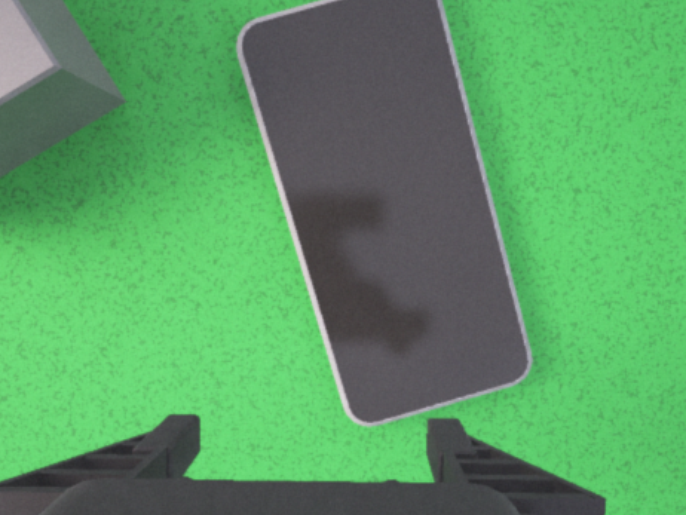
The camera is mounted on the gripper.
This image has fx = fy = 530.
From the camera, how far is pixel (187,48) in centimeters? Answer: 18.5 cm
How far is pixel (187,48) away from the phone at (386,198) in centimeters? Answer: 8.4 cm
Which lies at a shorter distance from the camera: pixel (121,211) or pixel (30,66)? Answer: pixel (30,66)
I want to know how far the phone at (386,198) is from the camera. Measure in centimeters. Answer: 18.1 cm
